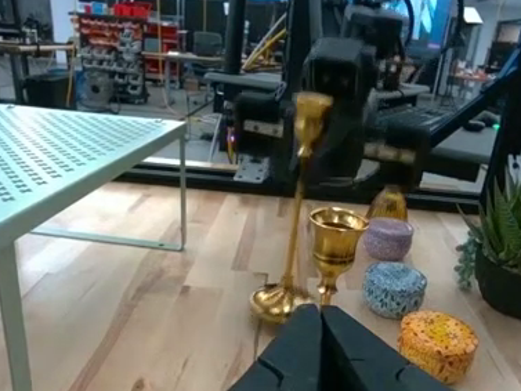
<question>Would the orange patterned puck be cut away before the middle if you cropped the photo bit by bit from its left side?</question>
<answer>no</answer>
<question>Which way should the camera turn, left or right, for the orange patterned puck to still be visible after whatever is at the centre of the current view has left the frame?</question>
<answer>right</answer>
